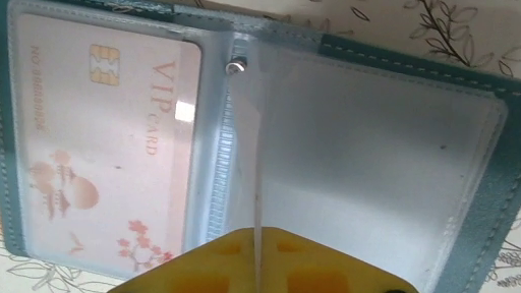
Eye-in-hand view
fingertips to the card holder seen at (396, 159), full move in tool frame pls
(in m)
Right: 0.041 m; up: 0.006 m; forward: 0.027 m
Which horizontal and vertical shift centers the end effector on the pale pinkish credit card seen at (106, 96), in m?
Left: 0.044 m; up: 0.022 m
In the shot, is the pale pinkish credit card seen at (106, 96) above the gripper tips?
Yes
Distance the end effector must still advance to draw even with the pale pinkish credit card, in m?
Roughly 0.036 m
